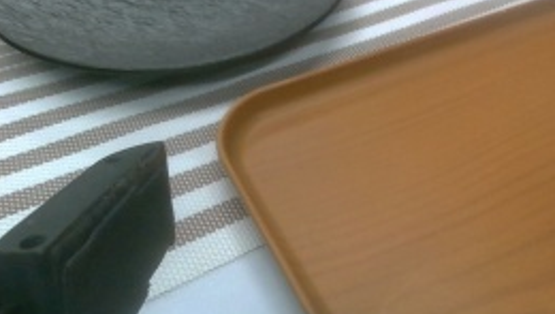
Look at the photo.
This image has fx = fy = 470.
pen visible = false
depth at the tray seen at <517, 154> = 200 mm
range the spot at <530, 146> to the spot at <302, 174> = 107 mm
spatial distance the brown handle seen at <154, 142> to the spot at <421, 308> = no brown handle in this image
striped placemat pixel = <69, 133>
